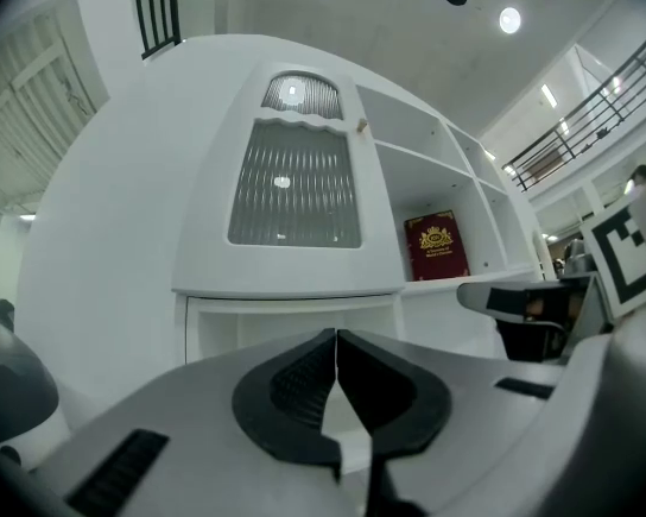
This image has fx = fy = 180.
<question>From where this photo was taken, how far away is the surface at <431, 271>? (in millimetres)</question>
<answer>482 mm</answer>
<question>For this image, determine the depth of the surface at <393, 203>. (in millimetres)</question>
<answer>591 mm</answer>
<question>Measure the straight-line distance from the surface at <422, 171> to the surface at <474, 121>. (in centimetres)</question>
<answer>621.3 cm</answer>
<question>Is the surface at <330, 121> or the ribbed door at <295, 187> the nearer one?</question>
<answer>the ribbed door at <295, 187></answer>
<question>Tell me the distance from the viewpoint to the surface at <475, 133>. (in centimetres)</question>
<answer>347.6 cm</answer>
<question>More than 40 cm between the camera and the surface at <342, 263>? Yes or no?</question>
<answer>no</answer>
